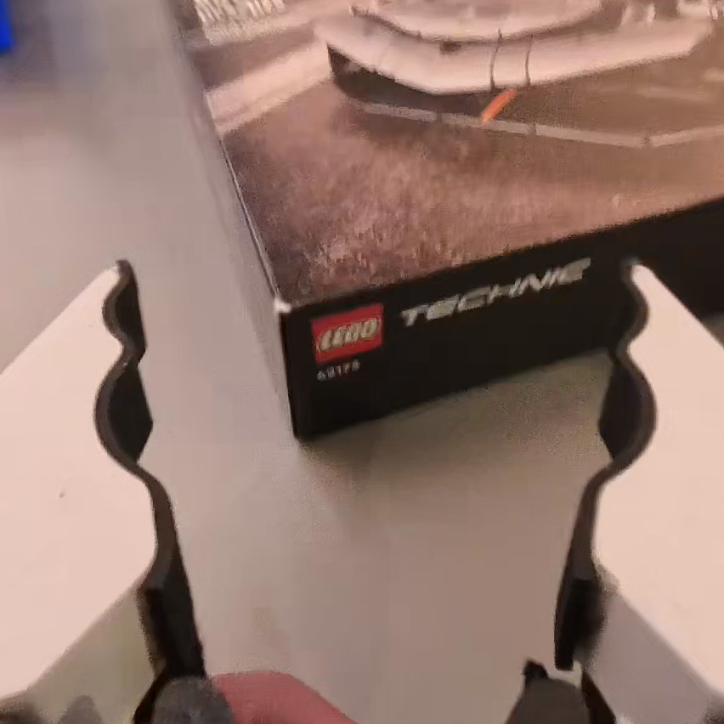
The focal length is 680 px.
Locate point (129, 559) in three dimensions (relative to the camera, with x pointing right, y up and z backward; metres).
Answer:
(-0.024, -0.020, -0.073)

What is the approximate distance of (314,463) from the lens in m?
0.223

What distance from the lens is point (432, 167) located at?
7.87 inches

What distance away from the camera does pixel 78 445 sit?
8.7 centimetres

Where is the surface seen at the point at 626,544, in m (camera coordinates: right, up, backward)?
(0.028, -0.019, -0.073)

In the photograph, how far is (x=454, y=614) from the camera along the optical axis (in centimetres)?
19.6

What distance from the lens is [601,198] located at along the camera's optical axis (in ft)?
0.632

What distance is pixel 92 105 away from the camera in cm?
33.2

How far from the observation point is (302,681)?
187 millimetres

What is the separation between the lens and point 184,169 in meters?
0.305

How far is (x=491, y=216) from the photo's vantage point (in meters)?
0.189
